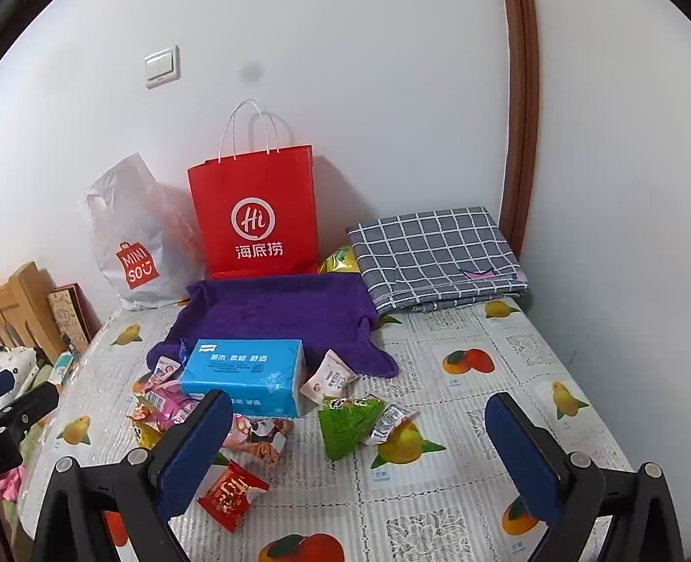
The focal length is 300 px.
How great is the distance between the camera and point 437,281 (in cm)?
54.7

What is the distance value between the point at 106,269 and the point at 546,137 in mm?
1011

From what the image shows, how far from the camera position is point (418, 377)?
39.4cm

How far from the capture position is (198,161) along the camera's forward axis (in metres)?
0.583

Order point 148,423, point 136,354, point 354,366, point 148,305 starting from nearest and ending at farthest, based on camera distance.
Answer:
point 148,423
point 354,366
point 136,354
point 148,305

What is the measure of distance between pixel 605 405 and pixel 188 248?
896mm

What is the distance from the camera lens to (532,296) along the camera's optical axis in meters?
0.645

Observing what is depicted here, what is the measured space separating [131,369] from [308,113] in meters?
0.593

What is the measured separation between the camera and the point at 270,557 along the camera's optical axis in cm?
19.0

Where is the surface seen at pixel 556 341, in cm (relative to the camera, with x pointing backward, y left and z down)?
(-55.6, -47.6, 12.8)

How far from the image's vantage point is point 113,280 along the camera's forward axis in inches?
20.87

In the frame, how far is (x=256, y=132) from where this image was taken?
57.1 centimetres

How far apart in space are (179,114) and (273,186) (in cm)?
31.5

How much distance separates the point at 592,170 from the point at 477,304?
0.359 meters

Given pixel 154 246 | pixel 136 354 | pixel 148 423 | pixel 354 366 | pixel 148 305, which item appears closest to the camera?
pixel 148 423

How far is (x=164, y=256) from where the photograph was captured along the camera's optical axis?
1.713ft

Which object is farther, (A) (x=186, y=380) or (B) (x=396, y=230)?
(B) (x=396, y=230)

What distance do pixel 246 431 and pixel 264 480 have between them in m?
0.060

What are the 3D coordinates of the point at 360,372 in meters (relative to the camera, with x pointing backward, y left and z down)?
(-0.404, -0.021, 0.125)

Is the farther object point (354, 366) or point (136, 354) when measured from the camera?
point (136, 354)

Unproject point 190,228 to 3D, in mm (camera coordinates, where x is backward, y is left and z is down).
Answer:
(-650, 367, -130)

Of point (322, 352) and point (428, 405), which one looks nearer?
point (428, 405)

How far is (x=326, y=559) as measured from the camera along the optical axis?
0.627ft
